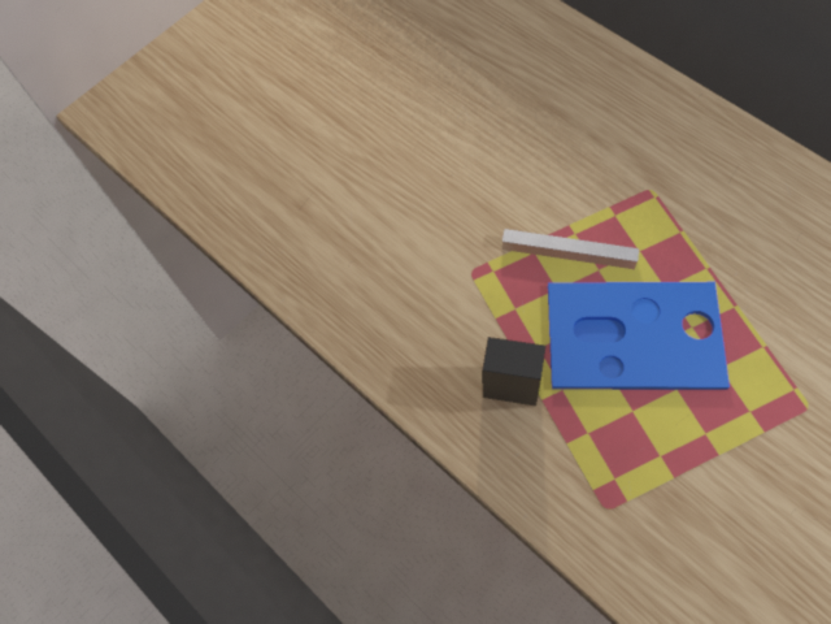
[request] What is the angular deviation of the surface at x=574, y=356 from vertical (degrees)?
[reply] 90°.
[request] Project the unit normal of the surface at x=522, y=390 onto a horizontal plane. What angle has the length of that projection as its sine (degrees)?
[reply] 90°.
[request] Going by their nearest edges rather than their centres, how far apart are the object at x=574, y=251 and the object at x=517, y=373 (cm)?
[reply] 15.6 cm.
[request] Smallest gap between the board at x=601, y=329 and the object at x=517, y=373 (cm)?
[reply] 1.2 cm.
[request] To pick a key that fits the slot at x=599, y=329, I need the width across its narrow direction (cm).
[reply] 3.3 cm.
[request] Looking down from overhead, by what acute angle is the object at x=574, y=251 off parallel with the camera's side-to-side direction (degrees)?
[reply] 12°.
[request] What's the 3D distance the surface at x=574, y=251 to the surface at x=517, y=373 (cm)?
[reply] 21.0 cm.
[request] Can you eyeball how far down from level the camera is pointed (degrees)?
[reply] 65°.
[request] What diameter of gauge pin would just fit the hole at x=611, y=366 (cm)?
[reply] 2.8 cm.
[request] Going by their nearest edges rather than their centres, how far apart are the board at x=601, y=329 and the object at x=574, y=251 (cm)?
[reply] 2.2 cm.
